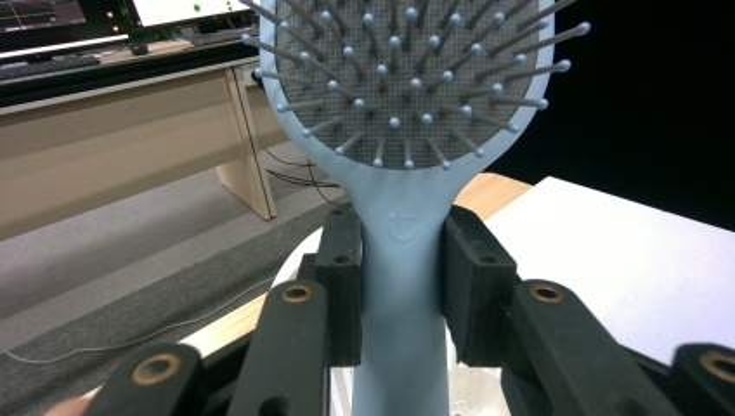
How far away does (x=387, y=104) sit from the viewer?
8.6cm

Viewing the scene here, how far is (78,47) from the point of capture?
1.450m

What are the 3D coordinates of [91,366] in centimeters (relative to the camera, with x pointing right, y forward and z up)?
(-86.5, 116.6, -49.4)

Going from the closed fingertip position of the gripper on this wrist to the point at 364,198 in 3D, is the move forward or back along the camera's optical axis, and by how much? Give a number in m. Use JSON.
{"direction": "back", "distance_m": 0.021}

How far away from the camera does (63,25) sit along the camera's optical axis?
4.607 feet

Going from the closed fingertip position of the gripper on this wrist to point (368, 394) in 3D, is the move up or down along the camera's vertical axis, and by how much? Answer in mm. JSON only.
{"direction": "down", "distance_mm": 44}

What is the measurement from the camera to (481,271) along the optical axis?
0.076 m

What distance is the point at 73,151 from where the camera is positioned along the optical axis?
1.215 meters

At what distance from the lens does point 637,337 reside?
27.8 centimetres

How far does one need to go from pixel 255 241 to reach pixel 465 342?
1.673 meters

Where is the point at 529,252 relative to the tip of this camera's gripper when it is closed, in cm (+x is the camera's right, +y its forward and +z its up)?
(14.9, 25.4, -3.5)

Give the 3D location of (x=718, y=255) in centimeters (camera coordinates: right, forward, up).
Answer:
(32.1, 34.1, -4.3)

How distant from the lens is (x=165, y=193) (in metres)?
2.134

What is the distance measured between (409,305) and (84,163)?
4.958 ft

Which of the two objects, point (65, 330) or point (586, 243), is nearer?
point (586, 243)

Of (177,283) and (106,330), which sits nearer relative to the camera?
(106,330)

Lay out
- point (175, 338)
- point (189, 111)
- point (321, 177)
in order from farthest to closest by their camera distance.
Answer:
point (321, 177)
point (189, 111)
point (175, 338)

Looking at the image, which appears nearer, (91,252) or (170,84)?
(170,84)

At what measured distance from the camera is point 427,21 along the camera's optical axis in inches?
3.19

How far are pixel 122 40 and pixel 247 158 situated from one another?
2.230 feet

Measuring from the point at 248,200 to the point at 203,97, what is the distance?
61.1cm

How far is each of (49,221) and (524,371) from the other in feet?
5.251

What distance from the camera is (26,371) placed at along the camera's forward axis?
45.81 inches

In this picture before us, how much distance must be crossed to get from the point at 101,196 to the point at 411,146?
1.557 meters

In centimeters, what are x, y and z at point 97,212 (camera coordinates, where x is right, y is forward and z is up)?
(-145.4, 201.3, -2.0)

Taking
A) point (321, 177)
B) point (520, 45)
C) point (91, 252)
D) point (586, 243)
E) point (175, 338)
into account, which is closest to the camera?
point (520, 45)

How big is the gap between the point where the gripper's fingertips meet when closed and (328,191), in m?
1.920
